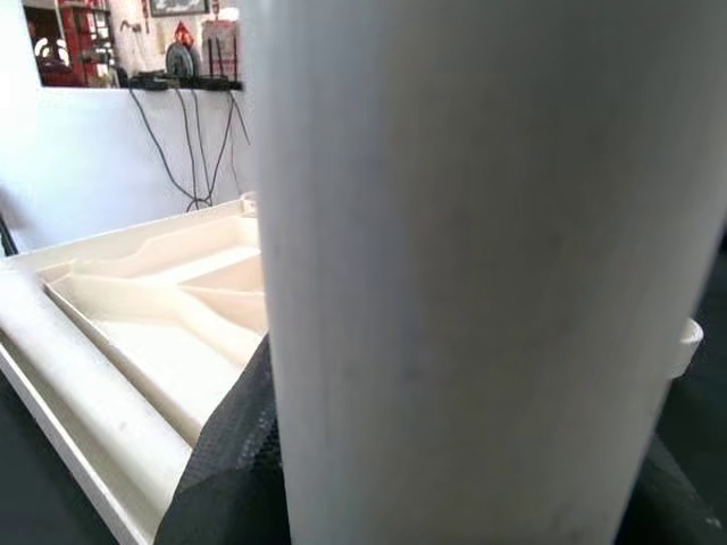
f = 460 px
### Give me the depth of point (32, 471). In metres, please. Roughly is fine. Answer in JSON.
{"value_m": 0.25}

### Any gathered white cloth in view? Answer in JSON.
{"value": false}

